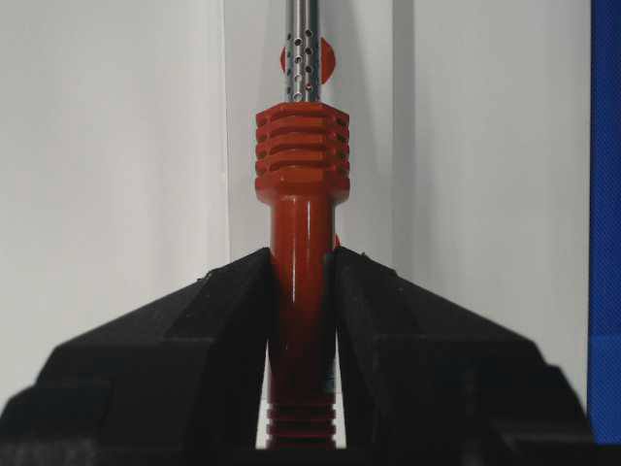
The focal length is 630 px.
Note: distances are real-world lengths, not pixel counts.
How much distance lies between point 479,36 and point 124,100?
13.2cm

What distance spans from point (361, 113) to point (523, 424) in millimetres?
156

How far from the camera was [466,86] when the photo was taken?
0.236 metres

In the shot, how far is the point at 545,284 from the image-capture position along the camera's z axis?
0.811 ft

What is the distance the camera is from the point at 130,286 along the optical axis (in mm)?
221

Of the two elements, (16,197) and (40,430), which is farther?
(16,197)

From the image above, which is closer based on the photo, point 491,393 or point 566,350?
point 491,393

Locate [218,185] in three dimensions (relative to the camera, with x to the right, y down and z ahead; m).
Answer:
(-0.031, -0.020, 0.223)

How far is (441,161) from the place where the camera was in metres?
0.237

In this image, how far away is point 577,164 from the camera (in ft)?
0.806

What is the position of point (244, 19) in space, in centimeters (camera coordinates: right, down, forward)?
(-2.0, -7.0, 19.9)

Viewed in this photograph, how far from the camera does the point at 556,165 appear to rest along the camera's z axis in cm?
24.4

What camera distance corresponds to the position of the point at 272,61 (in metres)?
0.201

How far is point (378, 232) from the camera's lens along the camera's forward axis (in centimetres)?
21.6

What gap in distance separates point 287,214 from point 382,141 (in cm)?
7.5

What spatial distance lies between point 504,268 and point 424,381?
0.180 meters

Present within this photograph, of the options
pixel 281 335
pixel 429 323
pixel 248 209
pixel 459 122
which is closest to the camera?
pixel 429 323

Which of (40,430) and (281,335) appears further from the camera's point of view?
(281,335)

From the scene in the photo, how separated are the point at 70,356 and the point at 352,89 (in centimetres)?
15.4

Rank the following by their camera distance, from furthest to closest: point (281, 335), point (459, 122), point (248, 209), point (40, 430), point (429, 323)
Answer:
point (459, 122)
point (248, 209)
point (281, 335)
point (429, 323)
point (40, 430)

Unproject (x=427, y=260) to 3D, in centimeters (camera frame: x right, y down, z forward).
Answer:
(4.6, 0.7, 23.8)

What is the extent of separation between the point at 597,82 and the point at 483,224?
0.236 ft

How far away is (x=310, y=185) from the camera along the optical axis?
150 mm
